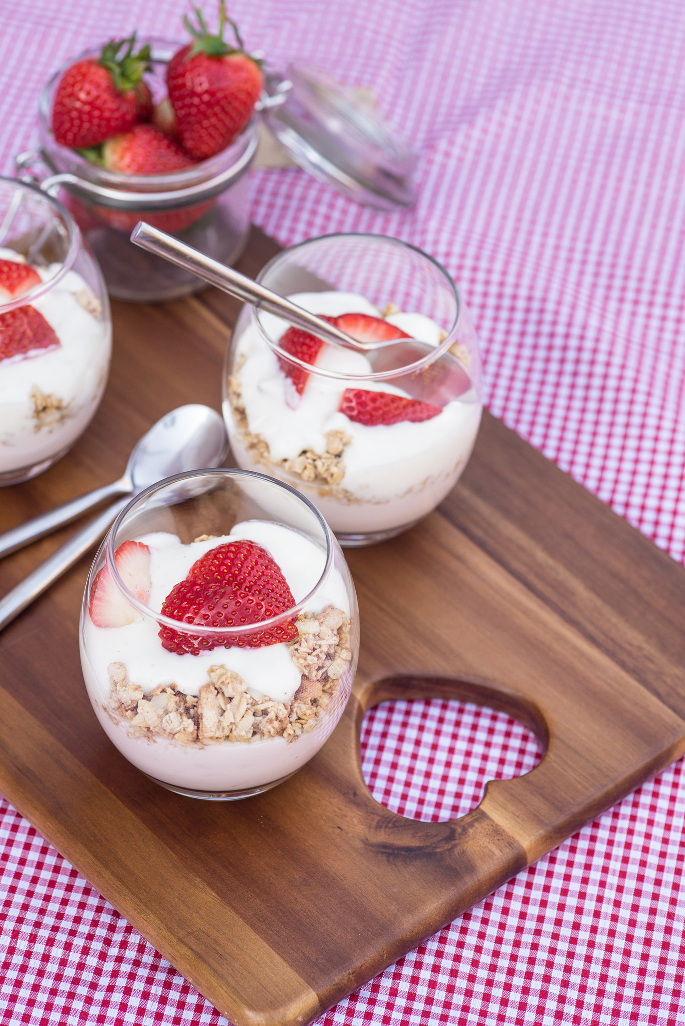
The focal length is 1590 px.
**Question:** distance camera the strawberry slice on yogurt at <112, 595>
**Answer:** ~451 mm

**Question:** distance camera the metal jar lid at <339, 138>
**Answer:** ~670 mm

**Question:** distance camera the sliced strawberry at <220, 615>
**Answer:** ~445 mm

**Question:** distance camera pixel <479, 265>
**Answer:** ~688 mm

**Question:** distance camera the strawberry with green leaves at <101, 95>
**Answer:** ~581 mm

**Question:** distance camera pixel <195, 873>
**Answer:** ~475 mm

